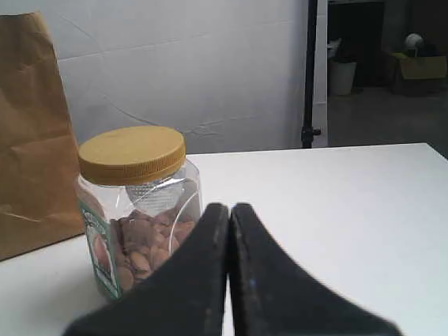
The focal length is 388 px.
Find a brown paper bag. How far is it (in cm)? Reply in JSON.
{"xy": [16, 134], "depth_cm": 43.0}
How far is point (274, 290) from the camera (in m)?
0.069
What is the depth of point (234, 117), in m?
0.928
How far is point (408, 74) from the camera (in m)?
3.009
